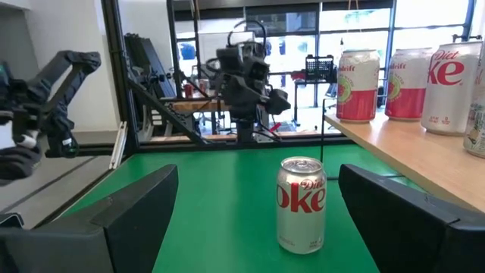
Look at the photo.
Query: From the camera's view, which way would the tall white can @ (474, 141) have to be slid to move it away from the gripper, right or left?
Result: Right
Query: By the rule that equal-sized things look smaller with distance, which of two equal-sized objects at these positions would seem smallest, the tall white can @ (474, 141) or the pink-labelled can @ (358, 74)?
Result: The pink-labelled can
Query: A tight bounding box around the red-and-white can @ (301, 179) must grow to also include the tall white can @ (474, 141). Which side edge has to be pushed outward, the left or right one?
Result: Right
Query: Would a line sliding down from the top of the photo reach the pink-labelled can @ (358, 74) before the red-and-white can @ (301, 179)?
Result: Yes
